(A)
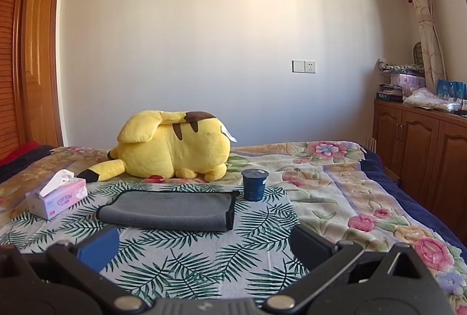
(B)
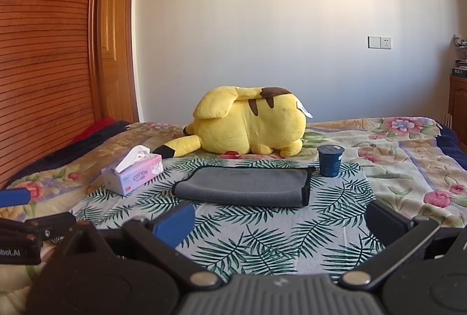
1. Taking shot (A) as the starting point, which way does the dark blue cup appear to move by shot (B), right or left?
right
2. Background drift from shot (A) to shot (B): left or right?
right
